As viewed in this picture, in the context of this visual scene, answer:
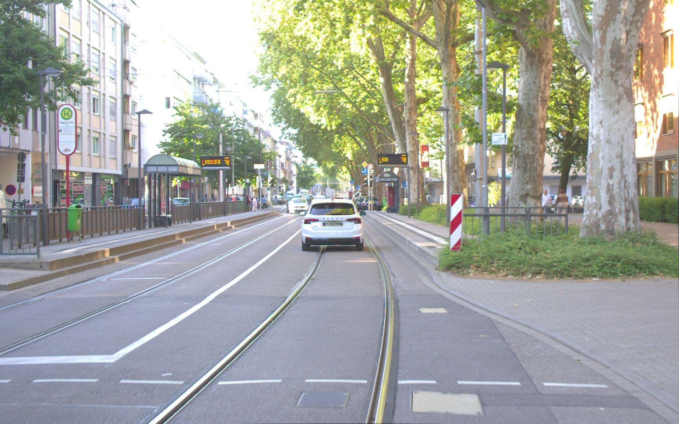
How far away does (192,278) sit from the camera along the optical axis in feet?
73.4

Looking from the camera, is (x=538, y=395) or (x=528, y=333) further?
(x=528, y=333)

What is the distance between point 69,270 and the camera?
22289 millimetres

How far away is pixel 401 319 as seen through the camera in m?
14.9

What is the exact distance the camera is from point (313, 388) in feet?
31.2

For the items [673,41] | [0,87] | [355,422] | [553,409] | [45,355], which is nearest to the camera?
[355,422]

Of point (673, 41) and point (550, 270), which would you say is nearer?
point (550, 270)

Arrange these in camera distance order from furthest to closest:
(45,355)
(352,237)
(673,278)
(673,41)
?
(673,41) > (352,237) > (673,278) > (45,355)

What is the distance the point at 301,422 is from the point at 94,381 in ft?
8.26

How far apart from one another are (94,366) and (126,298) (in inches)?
293

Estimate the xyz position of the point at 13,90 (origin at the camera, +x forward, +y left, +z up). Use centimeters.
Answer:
(4431, 1184, 425)

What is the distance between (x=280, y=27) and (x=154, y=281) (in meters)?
50.4

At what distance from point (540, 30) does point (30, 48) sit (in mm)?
21414

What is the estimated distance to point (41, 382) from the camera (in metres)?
9.86

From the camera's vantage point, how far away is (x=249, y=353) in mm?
11788

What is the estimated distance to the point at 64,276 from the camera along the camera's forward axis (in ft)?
71.5

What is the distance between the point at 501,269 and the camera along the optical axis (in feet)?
67.4

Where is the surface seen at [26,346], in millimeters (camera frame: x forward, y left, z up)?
(12448, 3193, -1422)

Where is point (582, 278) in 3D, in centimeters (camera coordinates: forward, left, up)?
(1974, -399, -114)

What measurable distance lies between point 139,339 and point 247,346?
120cm

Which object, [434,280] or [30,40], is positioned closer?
[434,280]

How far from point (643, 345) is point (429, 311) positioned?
424 cm

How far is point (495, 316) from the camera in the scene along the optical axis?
15401mm
